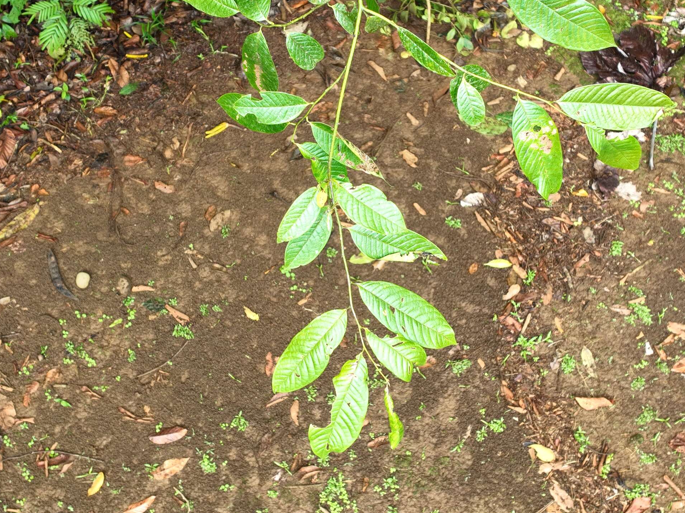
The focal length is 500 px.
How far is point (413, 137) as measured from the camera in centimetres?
253

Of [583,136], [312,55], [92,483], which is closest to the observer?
[312,55]

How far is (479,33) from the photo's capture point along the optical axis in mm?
2688

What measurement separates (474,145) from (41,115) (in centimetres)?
220

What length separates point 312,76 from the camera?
261 cm

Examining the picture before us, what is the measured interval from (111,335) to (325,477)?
1169mm

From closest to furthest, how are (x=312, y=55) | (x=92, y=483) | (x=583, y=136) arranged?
(x=312, y=55) → (x=92, y=483) → (x=583, y=136)

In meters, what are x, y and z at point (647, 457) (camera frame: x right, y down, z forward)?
(1.41, 0.93, 2.29)

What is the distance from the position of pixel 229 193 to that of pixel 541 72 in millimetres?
1758

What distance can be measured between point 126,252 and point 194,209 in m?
0.37

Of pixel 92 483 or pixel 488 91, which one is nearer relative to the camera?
pixel 92 483

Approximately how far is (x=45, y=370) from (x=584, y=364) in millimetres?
2490

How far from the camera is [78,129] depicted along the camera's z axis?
8.38ft

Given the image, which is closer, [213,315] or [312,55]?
[312,55]

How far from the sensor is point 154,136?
253cm

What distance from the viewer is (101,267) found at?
7.81 feet

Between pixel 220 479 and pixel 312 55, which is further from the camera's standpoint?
pixel 220 479

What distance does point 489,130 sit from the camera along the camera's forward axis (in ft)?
8.43

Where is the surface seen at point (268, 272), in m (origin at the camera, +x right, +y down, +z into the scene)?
(-0.35, 0.08, 2.37)

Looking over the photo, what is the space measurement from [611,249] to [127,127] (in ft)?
8.17

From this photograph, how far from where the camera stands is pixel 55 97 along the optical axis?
2.59 m

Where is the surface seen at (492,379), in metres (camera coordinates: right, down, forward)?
(0.69, 0.57, 2.32)

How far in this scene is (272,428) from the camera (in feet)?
7.40
